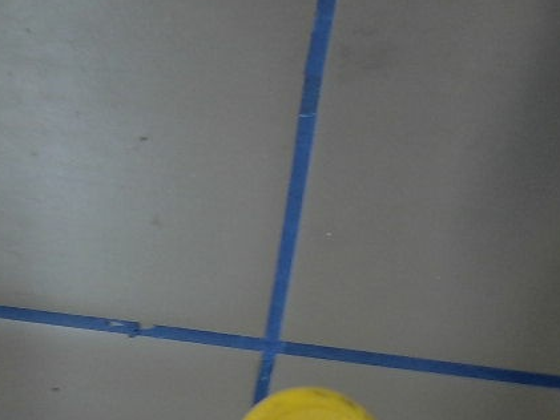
depth from camera for the point at (287, 200)
A: 37.7 centimeters B: 23.3 centimeters C: 60.7 centimeters
A
Please tell me the depth of the point at (447, 100) as seen from the camera.
A: 17.8 centimeters B: 70.8 centimeters C: 35.5 centimeters D: 141.2 centimeters
C
Tell me how far into the scene the point at (353, 105) sits, measured from the camera.
A: 16.8 centimeters B: 75.9 centimeters C: 35.8 centimeters D: 7.9 centimeters
C
what depth is the point at (475, 51) at
A: 20.6 centimeters B: 34.6 centimeters
B
Does the point at (422, 326) sit beyond the 90 centimeters mark from the camera?
A: No B: Yes
A
Need depth of the point at (100, 255) from the camera.
A: 39.1 centimeters B: 70.2 centimeters
A
